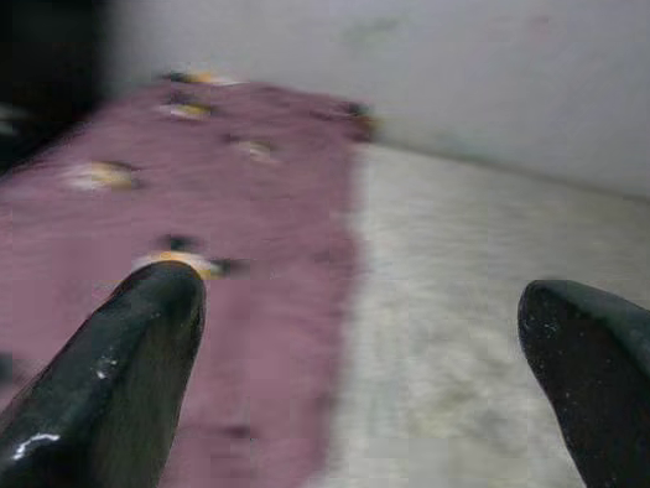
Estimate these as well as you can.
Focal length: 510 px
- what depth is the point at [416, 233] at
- 100.9 cm.
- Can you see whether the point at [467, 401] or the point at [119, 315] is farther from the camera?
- The point at [467, 401].
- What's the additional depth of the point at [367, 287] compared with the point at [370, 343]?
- 11.6 cm.
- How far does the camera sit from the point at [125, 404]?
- 6.5 cm.
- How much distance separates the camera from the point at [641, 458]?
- 6.5 cm.
